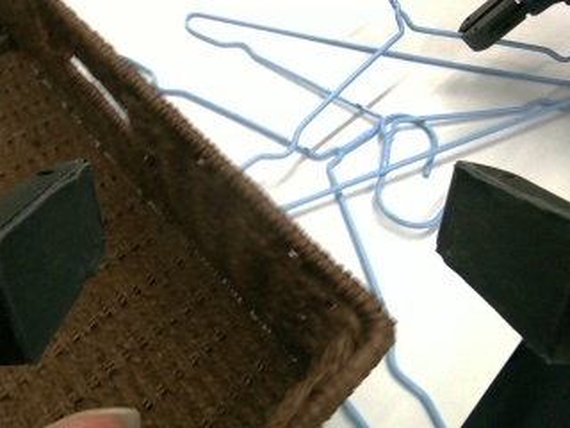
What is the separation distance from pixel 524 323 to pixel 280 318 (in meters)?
0.11

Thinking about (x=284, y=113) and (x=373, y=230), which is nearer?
(x=373, y=230)

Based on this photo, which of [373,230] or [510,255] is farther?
[373,230]

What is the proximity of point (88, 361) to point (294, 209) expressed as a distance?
0.16 metres

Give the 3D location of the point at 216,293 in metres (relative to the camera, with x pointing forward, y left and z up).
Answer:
(0.228, 0.041, -0.047)

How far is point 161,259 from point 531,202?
203mm

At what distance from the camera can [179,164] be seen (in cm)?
16.5

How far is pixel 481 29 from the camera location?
324 millimetres

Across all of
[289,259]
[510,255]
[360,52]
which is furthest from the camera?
[360,52]

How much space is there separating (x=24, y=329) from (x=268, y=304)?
0.12m

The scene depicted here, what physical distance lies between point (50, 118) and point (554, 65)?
0.46 m

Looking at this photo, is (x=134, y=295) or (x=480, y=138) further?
(x=480, y=138)

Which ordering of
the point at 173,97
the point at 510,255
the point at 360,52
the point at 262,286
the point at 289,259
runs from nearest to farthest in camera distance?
the point at 510,255 < the point at 289,259 < the point at 262,286 < the point at 173,97 < the point at 360,52

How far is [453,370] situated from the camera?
0.751ft

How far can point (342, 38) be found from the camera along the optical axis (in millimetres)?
380

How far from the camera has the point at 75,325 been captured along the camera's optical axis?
0.21m

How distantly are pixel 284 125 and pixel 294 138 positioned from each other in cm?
1.6

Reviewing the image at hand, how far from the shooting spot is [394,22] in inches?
15.93

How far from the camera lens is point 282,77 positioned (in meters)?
0.34

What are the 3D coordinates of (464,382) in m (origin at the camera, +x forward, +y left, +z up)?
(0.226, -0.100, -0.095)

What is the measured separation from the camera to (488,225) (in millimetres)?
82

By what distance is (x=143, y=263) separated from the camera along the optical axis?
0.23 metres

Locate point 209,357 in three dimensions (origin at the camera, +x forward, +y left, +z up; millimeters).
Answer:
(209, 42, -79)
